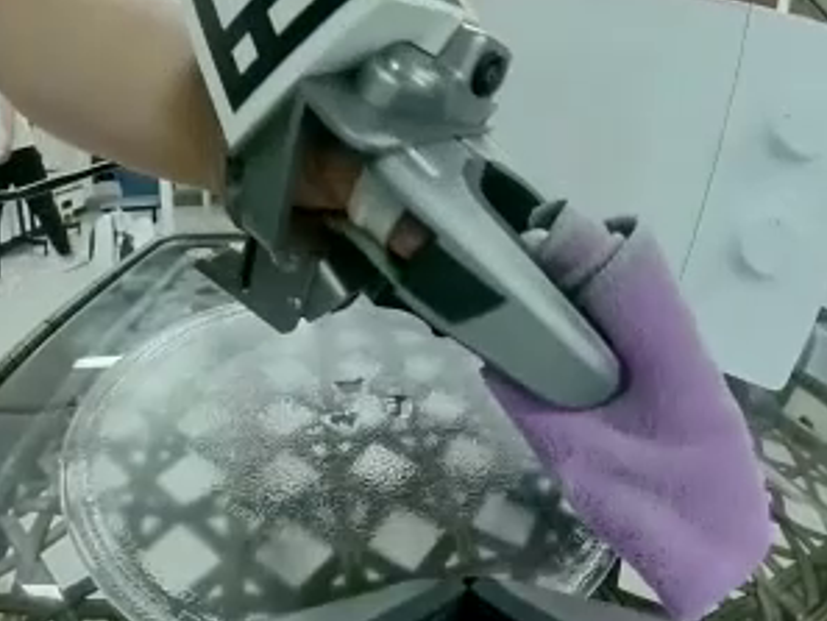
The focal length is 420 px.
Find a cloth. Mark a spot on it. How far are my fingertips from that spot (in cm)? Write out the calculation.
Where the fingertips would meet: at (450, 571), depth ≈ 10.7 cm
Cloth: at (661, 472), depth ≈ 12.4 cm
Forward = object depth - fingertip depth = 12.4 - 10.7 = 1.7 cm
Right of the fingertips ≈ 6.5 cm
Down from the fingertips ≈ -2.2 cm
Straight-line distance = sqrt(forward^2 + right^2 + down^2) = sqrt(1.7^2 + 6.5^2 + (-2.2)^2) = 7.1 cm
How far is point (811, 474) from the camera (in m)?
0.23
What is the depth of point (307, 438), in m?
0.19
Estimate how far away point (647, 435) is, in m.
0.13
